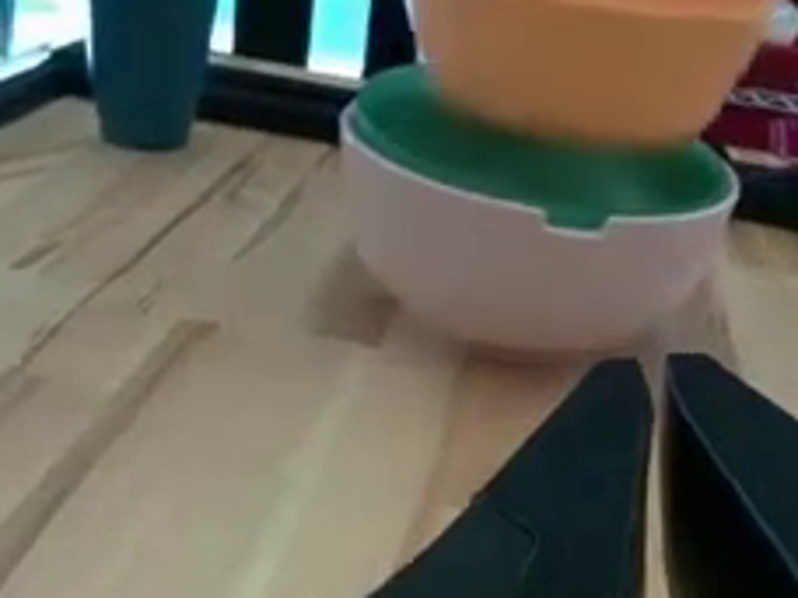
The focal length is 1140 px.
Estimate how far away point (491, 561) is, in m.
0.065
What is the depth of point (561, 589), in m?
0.062
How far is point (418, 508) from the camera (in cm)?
40.6
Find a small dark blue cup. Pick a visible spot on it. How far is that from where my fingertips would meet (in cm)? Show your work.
Where the fingertips would meet: pixel (640, 423), depth ≈ 11.0 cm
Small dark blue cup: pixel (152, 57), depth ≈ 68.5 cm
Ahead = object depth − fingertip depth = 68.5 − 11.0 = 57.5 cm
Right of the fingertips ≈ -24.2 cm
Down from the fingertips ≈ -12.1 cm
Straight-line distance = √(ahead² + right² + down²) = √(57.5² + (-24.2)² + (-12.1)²) = 63.5 cm
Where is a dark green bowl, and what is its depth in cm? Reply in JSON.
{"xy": [544, 162], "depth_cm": 48.0}
